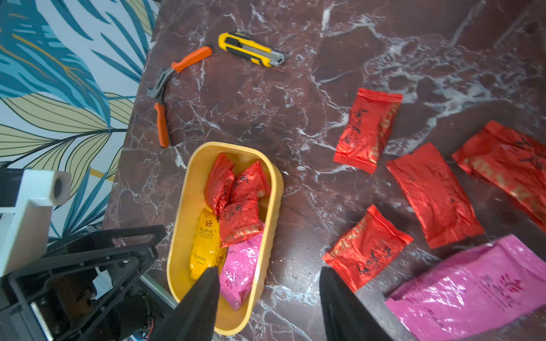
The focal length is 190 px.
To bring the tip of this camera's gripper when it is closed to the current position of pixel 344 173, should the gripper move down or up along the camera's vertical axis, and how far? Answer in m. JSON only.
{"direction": "up", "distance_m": 0.043}

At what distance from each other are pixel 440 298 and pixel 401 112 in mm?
203

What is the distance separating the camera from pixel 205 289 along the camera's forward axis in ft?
0.26

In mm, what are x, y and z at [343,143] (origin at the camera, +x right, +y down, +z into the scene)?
(103, -31, 264)

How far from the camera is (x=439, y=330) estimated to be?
204 mm

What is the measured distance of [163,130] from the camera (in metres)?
0.43

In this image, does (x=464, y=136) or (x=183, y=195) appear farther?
(x=183, y=195)

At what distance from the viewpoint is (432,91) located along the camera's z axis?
24.5 cm

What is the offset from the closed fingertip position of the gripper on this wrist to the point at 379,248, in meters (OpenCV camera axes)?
(0.131, 0.039, 0.132)

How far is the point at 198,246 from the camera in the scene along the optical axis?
330 mm

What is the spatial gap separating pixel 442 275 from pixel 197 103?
1.526 feet

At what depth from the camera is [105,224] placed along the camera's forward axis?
517mm

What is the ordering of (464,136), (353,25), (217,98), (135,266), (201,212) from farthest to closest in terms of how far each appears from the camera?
(217,98)
(201,212)
(353,25)
(464,136)
(135,266)

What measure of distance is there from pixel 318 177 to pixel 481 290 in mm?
193

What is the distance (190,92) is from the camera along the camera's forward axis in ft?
1.42

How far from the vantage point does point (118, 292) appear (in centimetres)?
15.6

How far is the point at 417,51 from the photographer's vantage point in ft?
0.84

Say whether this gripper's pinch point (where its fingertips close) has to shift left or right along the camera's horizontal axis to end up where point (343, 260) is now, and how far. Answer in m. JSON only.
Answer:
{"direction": "right", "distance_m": 0.097}

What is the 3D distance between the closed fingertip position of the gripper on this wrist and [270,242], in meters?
0.19

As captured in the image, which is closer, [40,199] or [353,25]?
[40,199]

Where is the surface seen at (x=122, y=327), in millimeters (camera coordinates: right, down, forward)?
(-261, 269, 344)

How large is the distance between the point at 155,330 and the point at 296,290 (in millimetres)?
318

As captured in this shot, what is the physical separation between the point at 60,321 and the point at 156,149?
14.82 inches

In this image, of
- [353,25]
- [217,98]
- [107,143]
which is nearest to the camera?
[353,25]

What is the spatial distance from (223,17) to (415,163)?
1.447 ft

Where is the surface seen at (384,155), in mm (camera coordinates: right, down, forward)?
(159, -16, 260)

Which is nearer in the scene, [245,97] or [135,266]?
[135,266]
